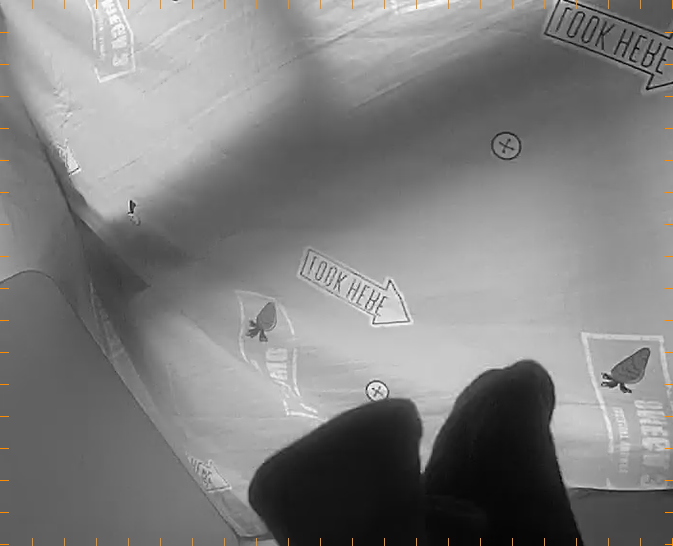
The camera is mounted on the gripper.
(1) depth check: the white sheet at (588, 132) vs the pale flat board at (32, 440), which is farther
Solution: Between the white sheet at (588, 132) and the pale flat board at (32, 440), the greater distance from the camera belongs to the pale flat board.
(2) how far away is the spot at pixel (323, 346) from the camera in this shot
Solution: In this image, the depth of the spot at pixel (323, 346) is roughly 908 mm.
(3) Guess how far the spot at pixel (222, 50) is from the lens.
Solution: The distance from the camera to the spot at pixel (222, 50) is 844 mm.
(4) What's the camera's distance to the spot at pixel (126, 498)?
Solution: The spot at pixel (126, 498) lies at roughly 1012 mm from the camera.
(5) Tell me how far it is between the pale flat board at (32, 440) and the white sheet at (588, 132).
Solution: Measured point to point, the pale flat board at (32, 440) and the white sheet at (588, 132) are 846 mm apart.
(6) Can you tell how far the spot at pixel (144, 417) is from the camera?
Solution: The range from the camera to the spot at pixel (144, 417) is 1100 mm.
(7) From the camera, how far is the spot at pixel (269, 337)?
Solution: Relative to the camera, the spot at pixel (269, 337) sits at a depth of 964 mm.
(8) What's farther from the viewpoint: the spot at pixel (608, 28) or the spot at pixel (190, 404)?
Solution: Of the spot at pixel (608, 28) and the spot at pixel (190, 404), the camera is farther from the spot at pixel (190, 404).
